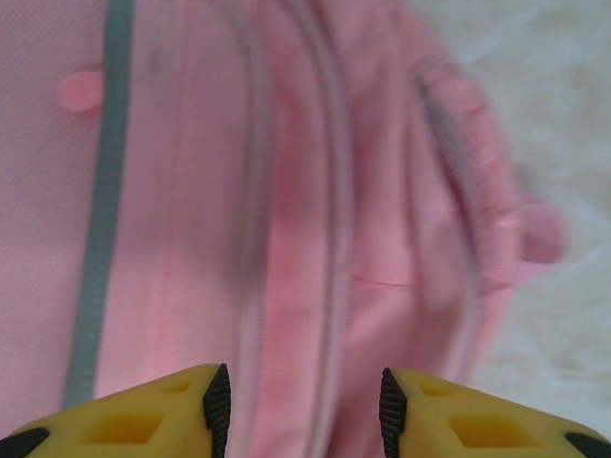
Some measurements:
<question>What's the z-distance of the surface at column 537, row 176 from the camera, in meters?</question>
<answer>0.219 meters</answer>
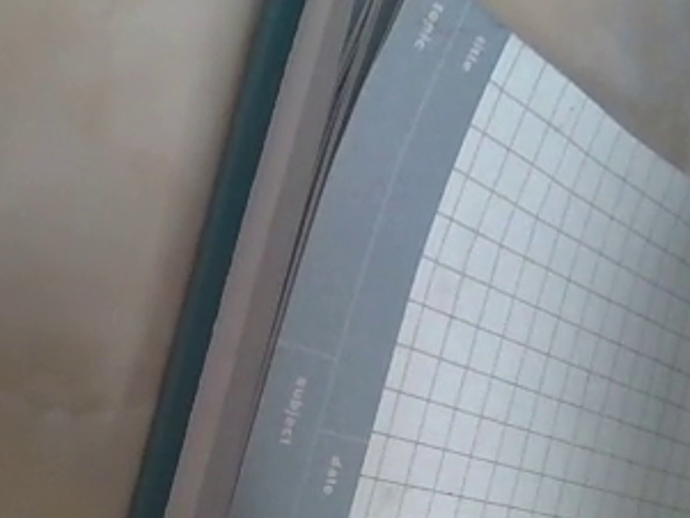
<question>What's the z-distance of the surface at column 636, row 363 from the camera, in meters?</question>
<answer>0.151 meters</answer>
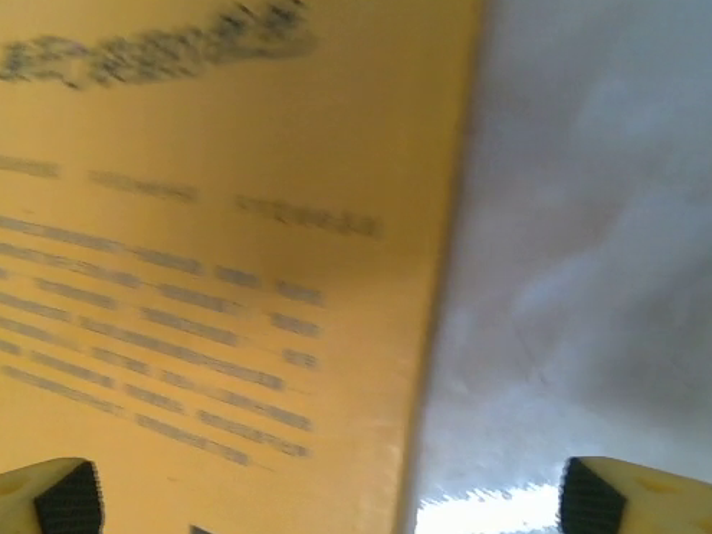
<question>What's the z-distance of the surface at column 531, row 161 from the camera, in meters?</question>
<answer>0.105 meters</answer>
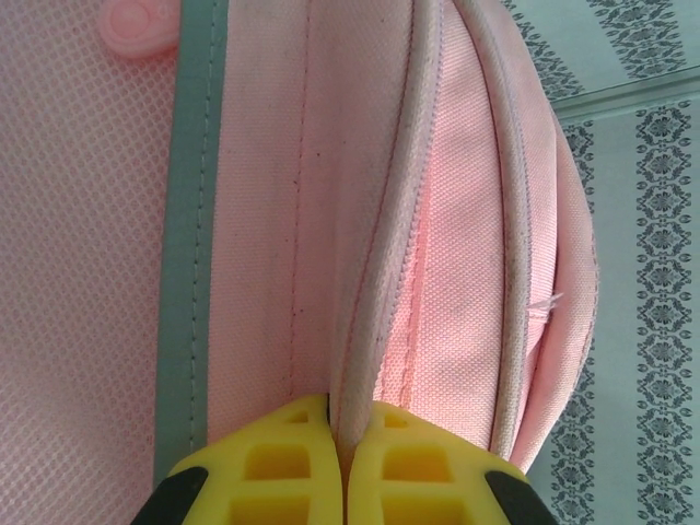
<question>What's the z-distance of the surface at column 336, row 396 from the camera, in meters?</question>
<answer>0.076 meters</answer>
